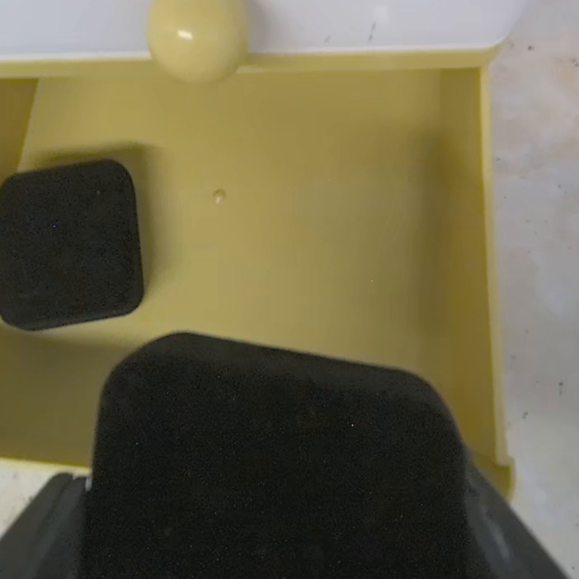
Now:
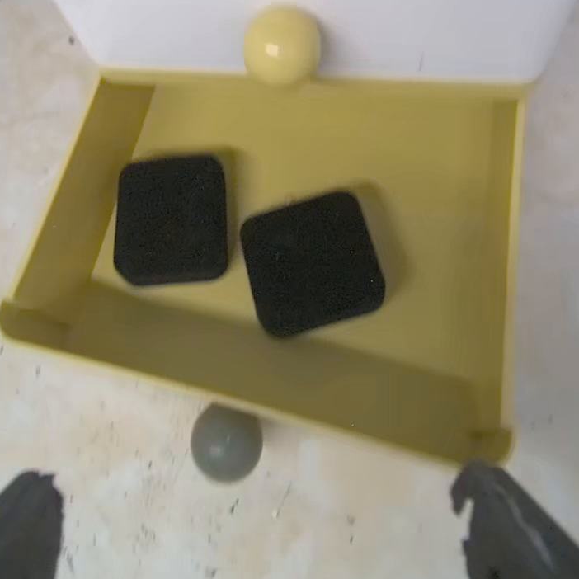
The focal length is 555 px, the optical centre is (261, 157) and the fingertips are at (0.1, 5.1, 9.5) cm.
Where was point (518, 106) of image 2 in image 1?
[481, 73]
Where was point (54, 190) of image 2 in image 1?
out of view
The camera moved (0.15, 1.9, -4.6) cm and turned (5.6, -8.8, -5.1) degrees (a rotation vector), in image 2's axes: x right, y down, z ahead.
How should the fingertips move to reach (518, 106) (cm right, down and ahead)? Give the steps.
Match in image 1: (481, 73)
Lens distortion: small
Without the rotation = (481, 73) rotated by (-5.6, 8.8, 5.1) degrees = (589, 149)
Parallax in x = 589 - 518 = 71 px
Pixels from centre = 589 - 261 = 328 px
Depth = (focal length * move right - pixels from centre * move ahead) / parallax = (555 * 0.15 - 328 * (-4.6)) / 71 = (83.25 - (-1508.8)) / 71 = 1592.05 / 71 = 22.4 cm
Right of the camera: about 10.4 cm
Down from the camera: about -1.9 cm
Offset = (right, down, depth) - fingertips = (10.4, -1.9, 22.4) - (0.1, 5.1, 9.5) = (10.3, -7.0, 12.9) cm
Is that point where the fingertips would close? no
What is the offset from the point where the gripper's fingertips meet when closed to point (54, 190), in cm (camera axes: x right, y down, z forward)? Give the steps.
Match in image 1: out of view, so can't triangulate
Estimated depth: about 24.7 cm
Right of the camera: about -9.3 cm
Down from the camera: about 1.3 cm
Offset = (right, down, depth) - fingertips = (-9.3, 1.3, 24.7) - (0.1, 5.1, 9.5) = (-9.4, -3.8, 15.2) cm
Is that point where the fingertips would close? no
